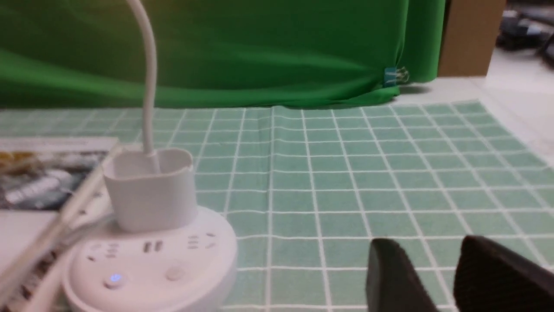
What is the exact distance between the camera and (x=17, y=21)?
2.067 feet

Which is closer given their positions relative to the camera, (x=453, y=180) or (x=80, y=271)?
(x=80, y=271)

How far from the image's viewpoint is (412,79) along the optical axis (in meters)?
0.687

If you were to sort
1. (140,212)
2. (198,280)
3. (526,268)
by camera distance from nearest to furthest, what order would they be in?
(526,268), (198,280), (140,212)

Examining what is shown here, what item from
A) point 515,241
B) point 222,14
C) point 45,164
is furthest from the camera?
point 222,14

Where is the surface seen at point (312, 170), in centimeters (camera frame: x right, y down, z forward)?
(3.4, 1.0, 49.1)

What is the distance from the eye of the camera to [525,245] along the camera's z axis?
37.2cm

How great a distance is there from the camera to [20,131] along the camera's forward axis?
604mm

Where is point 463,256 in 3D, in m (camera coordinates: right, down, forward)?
(0.048, 0.025, 0.107)

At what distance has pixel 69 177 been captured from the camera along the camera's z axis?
0.417 meters

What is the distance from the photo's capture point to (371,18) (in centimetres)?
61.9

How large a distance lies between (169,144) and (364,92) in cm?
33.8

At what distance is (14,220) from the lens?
0.352 m

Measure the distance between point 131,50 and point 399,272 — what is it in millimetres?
665

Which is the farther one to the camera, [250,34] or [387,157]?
[250,34]

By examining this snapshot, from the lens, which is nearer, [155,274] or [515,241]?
[155,274]

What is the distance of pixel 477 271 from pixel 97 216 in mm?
379

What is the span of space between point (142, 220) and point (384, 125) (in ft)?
1.310

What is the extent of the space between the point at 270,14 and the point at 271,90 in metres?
0.125

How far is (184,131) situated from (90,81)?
0.709 feet

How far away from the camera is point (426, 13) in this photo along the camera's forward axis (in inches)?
24.67

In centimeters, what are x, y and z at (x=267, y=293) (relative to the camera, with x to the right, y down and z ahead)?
(-1.5, 10.6, 32.1)

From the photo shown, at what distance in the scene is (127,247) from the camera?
12.61 inches
